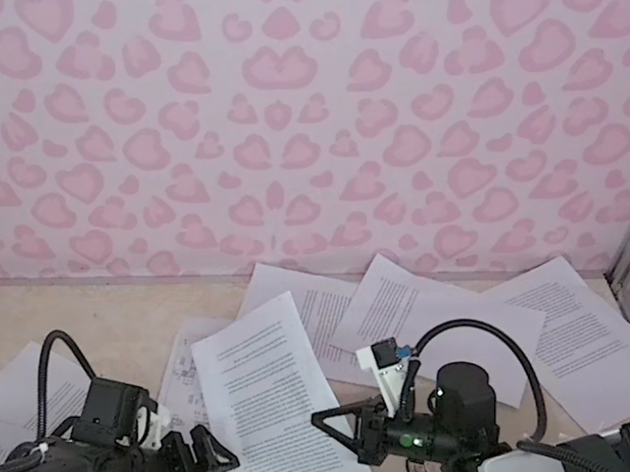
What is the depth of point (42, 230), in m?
1.189
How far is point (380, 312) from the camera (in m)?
1.185
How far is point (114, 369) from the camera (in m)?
1.121
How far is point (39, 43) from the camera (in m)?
0.954
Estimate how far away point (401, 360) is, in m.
0.879
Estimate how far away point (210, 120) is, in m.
1.046
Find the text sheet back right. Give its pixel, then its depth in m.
(598, 365), 1.114 m
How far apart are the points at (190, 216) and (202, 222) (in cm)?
2.5
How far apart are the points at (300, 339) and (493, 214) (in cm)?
46.4
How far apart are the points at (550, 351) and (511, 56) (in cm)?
44.6
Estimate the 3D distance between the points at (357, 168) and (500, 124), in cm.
21.2
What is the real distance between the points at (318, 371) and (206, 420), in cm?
21.8
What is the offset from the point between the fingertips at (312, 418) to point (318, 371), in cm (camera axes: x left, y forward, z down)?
-0.5, -1.8, -6.2
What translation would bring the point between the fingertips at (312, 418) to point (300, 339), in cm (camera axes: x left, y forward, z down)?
1.7, -0.7, -10.2
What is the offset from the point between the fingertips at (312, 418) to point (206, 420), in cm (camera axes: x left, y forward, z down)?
14.2, 12.3, 1.6
